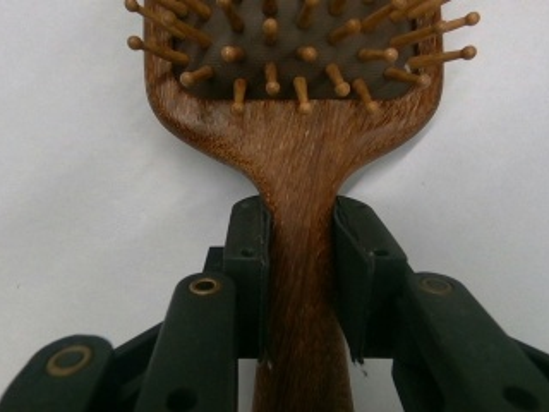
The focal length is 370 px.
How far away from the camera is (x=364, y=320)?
0.246 ft

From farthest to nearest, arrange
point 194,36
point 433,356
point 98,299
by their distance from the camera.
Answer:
1. point 98,299
2. point 194,36
3. point 433,356

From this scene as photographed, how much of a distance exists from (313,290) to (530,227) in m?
0.07

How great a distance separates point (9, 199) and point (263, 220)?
0.09 meters

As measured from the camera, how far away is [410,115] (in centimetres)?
9.5

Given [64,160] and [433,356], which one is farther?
[64,160]

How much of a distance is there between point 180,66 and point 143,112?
0.104 ft

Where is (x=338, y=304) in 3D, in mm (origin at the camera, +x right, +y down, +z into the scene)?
(15, 23, 87)

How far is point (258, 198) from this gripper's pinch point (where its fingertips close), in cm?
2.1

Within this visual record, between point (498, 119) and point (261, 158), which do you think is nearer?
point (261, 158)

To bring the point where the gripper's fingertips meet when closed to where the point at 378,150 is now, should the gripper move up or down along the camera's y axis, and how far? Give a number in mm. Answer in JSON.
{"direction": "up", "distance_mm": 21}

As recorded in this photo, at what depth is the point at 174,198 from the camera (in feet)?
0.37

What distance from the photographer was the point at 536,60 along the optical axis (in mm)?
118

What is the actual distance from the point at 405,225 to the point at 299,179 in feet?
0.15

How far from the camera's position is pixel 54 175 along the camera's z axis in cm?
11.5

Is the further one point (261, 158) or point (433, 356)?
point (261, 158)

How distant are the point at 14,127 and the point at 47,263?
46 millimetres

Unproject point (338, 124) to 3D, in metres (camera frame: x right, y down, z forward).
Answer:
(0.016, -0.020, 0.093)

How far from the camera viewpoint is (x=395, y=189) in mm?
117

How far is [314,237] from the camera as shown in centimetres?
9.0

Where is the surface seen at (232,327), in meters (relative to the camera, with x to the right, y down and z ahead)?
(-0.007, 0.019, 0.059)

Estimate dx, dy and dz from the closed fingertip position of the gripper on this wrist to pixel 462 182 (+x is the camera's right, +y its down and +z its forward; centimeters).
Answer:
(5.2, -1.5, 0.3)

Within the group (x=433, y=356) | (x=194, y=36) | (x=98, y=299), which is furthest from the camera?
(x=98, y=299)

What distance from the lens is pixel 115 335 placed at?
10.9cm

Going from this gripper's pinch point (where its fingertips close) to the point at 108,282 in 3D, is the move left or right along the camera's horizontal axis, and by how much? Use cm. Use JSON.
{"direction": "left", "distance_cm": 5.6}

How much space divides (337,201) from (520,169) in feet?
0.21

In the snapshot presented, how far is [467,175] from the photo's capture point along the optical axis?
0.383ft
